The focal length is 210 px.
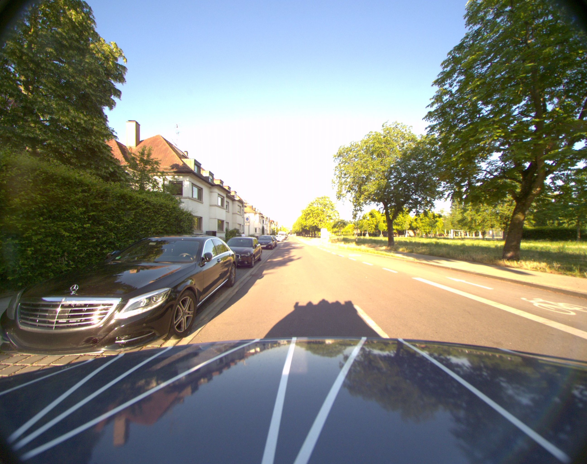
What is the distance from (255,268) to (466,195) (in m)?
10.5

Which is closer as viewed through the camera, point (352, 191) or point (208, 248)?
point (208, 248)

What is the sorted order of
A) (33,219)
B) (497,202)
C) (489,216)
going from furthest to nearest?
(489,216)
(497,202)
(33,219)

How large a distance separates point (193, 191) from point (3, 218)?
20161 millimetres

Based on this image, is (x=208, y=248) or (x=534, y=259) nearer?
(x=208, y=248)

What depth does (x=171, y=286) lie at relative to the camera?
9.87 feet

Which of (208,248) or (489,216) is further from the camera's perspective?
(489,216)

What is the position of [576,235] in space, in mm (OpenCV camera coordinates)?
(39070, 188, 28572)

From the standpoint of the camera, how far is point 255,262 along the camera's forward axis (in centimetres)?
1030

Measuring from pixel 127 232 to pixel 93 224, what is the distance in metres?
1.41

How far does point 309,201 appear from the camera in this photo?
57.4 meters

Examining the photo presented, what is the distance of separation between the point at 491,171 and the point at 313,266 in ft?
36.9

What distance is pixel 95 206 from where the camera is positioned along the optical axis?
5.94m

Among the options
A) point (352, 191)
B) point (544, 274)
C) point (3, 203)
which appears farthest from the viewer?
point (352, 191)

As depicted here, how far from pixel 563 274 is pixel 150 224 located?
48.6 ft

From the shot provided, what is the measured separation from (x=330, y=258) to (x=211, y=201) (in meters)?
16.3

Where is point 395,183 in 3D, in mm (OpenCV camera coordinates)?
(8316, -4178, 16963)

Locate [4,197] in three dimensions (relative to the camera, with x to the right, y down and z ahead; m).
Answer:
(-5.63, -0.71, 4.01)

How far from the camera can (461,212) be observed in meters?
35.2

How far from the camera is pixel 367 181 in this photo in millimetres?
16826

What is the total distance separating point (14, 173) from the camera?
424 cm

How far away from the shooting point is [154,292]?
2.70 meters

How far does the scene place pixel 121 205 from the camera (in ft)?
23.6
